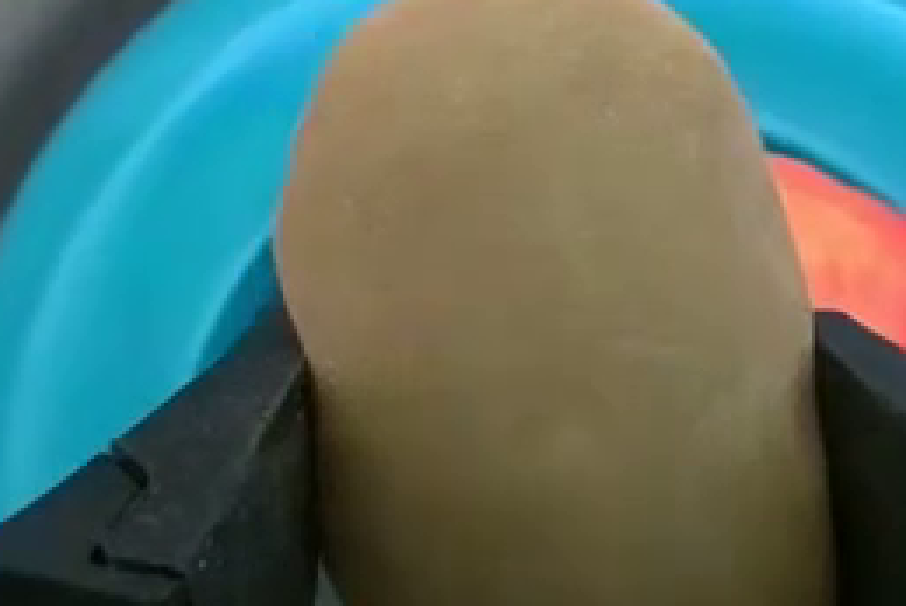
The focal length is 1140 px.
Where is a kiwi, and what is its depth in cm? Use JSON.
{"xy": [550, 355], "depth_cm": 8.9}
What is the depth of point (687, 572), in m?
0.087
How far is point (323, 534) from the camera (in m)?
0.089
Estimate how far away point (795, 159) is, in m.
0.189
